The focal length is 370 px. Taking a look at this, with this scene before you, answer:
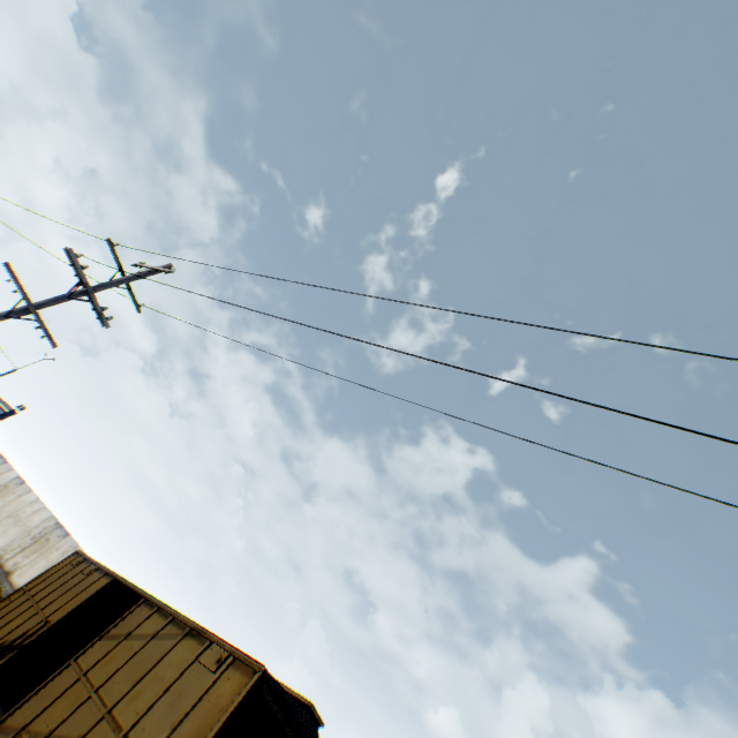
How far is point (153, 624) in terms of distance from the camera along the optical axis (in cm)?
802

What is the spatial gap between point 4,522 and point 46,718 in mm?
22619

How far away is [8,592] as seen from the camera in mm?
18500

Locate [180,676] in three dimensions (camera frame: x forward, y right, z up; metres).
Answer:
(6.36, -3.25, -5.29)

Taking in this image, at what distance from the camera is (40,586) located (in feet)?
40.7

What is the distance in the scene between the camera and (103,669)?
7309 mm

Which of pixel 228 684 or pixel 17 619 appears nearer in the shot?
pixel 228 684

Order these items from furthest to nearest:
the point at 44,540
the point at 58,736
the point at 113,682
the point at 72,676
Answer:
the point at 44,540 → the point at 72,676 → the point at 113,682 → the point at 58,736

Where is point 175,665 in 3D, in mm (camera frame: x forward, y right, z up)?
(6629, -3470, -5334)

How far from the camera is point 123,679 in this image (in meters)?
6.82

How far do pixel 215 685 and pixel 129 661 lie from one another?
2666 millimetres

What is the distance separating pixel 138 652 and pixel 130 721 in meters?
1.67

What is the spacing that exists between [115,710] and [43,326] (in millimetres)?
8929

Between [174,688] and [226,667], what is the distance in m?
0.96

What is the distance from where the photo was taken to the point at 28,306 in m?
9.55

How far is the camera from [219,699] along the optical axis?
5633 millimetres

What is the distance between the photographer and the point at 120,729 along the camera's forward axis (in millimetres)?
5773

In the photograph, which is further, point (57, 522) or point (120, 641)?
point (57, 522)

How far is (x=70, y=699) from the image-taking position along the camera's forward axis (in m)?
6.89

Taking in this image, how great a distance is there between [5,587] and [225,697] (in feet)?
71.3

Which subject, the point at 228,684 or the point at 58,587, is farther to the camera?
the point at 58,587

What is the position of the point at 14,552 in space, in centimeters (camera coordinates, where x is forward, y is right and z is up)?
(2042, -1962, -1018)

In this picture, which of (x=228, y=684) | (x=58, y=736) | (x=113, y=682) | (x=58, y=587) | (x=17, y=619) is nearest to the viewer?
(x=228, y=684)
